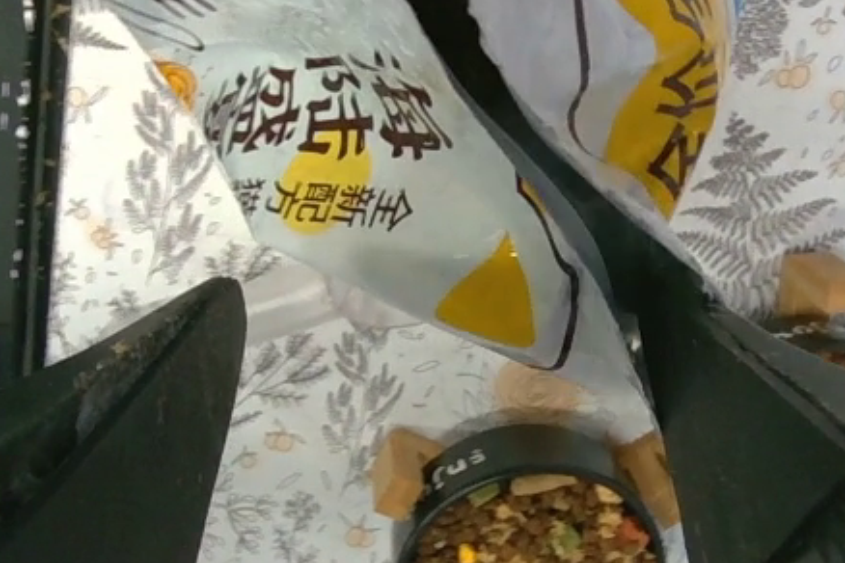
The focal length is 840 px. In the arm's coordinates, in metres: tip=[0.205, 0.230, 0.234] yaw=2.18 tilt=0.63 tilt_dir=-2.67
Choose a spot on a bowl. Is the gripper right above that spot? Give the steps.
Bowl: pixel (469, 463)
Going straight down, the gripper lands at: (394, 101)
Error right in the picture ≈ 0.029 m
Error up in the picture ≈ -0.161 m
Picture right, in the arm's axes = (cos(yaw), sin(yaw)) = (cos(2.18), sin(2.18)) = (-0.572, 0.820)
Picture up, in the arm's axes = (-sin(yaw), cos(yaw)) = (-0.820, -0.572)
Move = error right * picture right + error up * picture up = 0.029 * (-0.572, 0.820) + (-0.161) * (-0.820, -0.572) = (0.115, 0.116) m
Goal = tip + move = (0.205, 0.230) + (0.115, 0.116) = (0.320, 0.346) m
Distance to move = sqrt(0.115^2 + 0.116^2) = 0.163 m
Lined up (within 0.02 m)? 0.163 >= 0.02, so no
